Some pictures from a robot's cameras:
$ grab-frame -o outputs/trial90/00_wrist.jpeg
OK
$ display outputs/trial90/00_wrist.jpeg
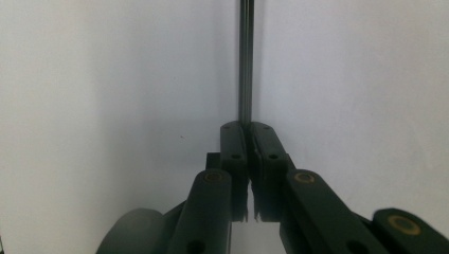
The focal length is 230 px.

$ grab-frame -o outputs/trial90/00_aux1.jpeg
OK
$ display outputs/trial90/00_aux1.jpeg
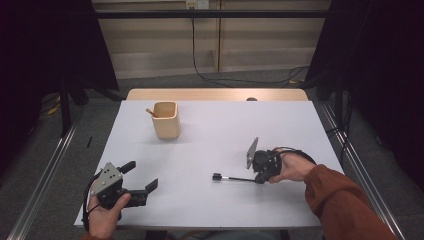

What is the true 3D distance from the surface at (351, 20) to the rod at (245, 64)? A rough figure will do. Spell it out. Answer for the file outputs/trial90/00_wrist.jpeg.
Five centimetres.
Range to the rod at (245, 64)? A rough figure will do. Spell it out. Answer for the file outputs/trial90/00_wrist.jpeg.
Ten centimetres.
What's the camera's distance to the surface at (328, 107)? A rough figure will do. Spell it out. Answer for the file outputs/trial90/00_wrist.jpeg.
Eleven centimetres.
